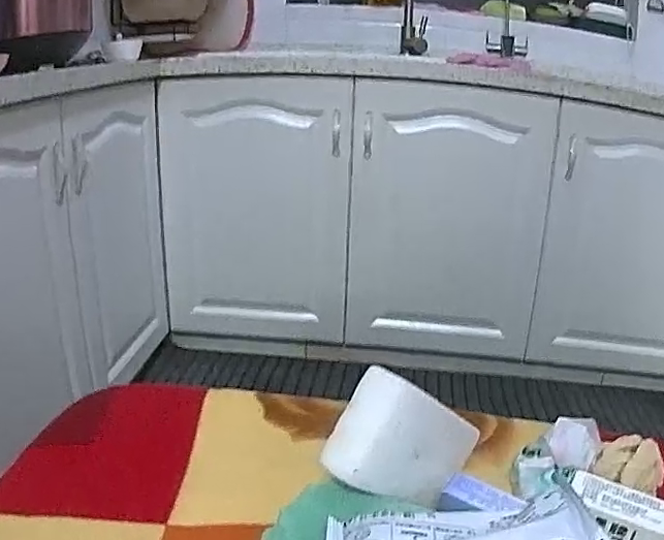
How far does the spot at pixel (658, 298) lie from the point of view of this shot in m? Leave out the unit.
1.44

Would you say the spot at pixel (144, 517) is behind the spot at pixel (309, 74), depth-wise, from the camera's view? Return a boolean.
False

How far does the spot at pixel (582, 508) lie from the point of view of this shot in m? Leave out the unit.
0.24

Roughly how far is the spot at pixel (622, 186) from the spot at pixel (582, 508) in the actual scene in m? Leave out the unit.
1.29

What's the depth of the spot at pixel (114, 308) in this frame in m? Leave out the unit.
1.25

